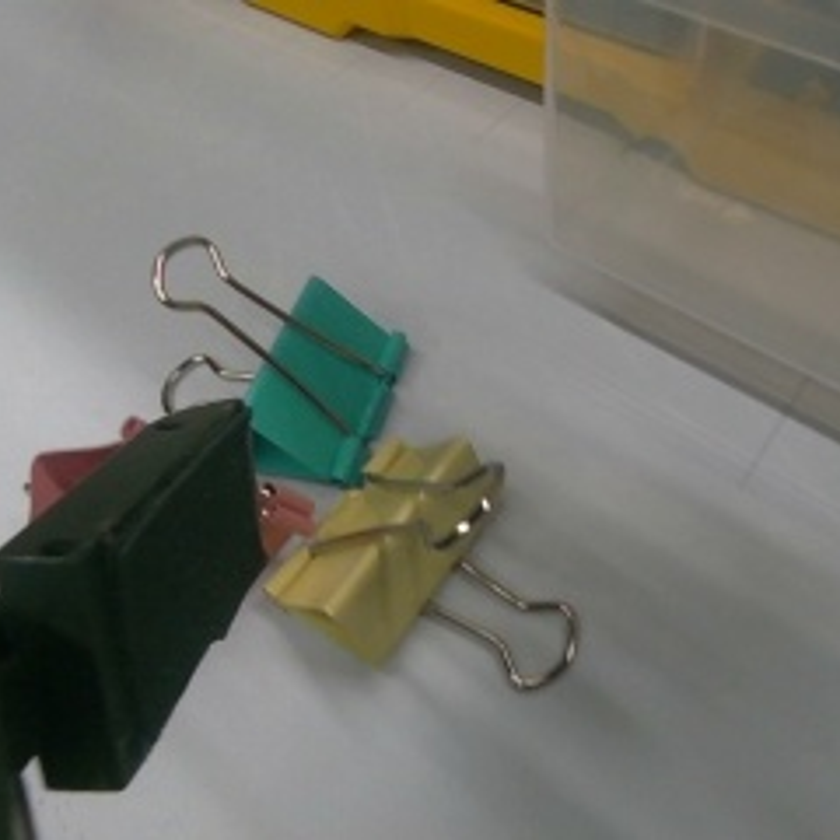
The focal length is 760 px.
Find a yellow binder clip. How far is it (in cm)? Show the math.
Location: (358, 579)
Edges: (344, 496), (559, 675)
Span in the image = √((559 - 344)² + (675 - 496)²) = 280 px
Real span ≈ 5.2 cm
Distance = focal length · real span / span in the image = 760 · 5.2 / 280 = 14.1 cm
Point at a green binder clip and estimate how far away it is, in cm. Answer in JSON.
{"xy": [320, 393], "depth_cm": 16.2}
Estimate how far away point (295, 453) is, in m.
0.154
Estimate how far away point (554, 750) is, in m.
0.133
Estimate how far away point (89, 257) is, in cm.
20.8
